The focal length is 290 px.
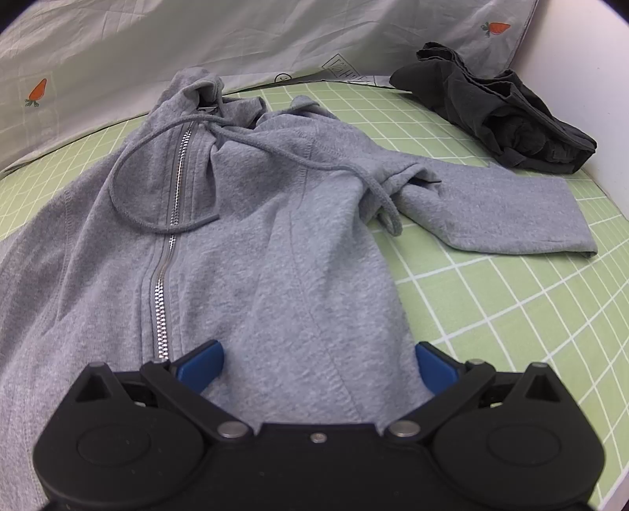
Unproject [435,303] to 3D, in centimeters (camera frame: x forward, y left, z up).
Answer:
(18.2, -7.5, -2.0)

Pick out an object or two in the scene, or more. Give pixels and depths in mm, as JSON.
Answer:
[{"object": "grey hoodie", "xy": [275, 235], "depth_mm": 172}, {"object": "green checked sheet", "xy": [491, 298], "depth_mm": 186}, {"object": "dark grey garment", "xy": [511, 130], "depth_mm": 278}]

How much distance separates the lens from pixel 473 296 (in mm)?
186

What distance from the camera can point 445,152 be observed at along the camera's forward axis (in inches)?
12.18

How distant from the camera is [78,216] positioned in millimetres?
173

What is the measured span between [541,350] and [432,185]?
0.545 feet

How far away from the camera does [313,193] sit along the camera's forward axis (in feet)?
0.639

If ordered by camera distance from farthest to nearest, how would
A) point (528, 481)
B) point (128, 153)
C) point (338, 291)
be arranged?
point (128, 153) → point (338, 291) → point (528, 481)

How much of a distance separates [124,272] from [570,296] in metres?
0.359

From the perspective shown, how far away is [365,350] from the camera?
4.58 inches

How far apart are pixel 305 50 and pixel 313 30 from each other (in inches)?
1.55

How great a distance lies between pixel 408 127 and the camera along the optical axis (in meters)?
0.345

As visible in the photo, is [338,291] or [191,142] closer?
[338,291]

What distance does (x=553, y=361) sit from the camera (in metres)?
0.156

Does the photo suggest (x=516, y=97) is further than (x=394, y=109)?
No

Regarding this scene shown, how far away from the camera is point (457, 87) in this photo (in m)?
0.290

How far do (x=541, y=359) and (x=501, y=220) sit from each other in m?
0.137

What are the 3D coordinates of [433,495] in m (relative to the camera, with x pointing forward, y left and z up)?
(0.036, -0.019, -0.038)
